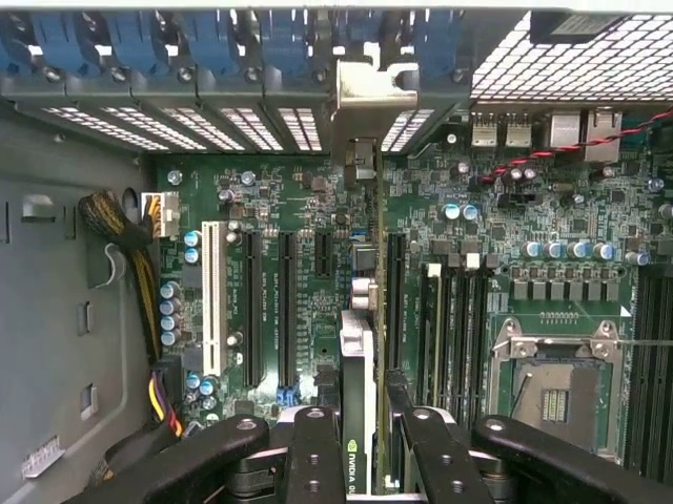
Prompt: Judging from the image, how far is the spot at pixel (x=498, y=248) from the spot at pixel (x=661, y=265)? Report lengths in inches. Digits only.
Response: 3.5

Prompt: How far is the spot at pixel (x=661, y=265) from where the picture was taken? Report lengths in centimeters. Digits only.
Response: 22.5

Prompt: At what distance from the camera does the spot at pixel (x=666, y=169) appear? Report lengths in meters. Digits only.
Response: 0.230

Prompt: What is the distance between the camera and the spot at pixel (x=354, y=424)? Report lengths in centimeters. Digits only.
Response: 13.6

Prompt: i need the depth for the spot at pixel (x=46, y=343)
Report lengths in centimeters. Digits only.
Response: 15.9

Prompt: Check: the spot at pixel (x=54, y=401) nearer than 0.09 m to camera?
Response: No.

